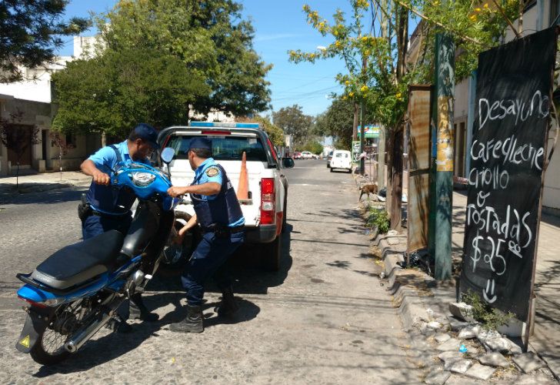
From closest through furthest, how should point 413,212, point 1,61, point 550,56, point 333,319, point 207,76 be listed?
1. point 550,56
2. point 333,319
3. point 413,212
4. point 1,61
5. point 207,76

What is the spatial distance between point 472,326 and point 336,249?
452 centimetres

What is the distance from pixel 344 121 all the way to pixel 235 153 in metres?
55.3

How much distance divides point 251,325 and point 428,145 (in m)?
3.50

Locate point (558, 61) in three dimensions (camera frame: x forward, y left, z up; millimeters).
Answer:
(5566, -2977, 1392)

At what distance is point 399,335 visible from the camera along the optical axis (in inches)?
192

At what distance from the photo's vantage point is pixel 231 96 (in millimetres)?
35219

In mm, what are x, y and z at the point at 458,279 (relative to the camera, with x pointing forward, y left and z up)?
(6082, -2077, -1009)

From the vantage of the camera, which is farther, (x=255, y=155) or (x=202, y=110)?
(x=202, y=110)

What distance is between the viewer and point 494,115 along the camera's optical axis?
463cm

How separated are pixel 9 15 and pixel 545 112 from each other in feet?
48.8

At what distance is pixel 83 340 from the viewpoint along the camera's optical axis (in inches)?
151

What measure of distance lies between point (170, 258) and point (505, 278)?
3450 millimetres

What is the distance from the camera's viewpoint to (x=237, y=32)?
116 ft

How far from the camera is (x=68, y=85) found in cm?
2475

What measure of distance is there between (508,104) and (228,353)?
314cm

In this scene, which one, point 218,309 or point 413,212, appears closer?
point 218,309

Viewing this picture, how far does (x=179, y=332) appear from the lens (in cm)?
471

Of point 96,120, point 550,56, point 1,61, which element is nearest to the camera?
point 550,56

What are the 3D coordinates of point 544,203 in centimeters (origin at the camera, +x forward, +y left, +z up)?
(1283, -650, -27)

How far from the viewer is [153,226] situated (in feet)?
14.8

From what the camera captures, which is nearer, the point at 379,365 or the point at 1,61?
the point at 379,365

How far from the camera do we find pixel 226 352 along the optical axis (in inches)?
170
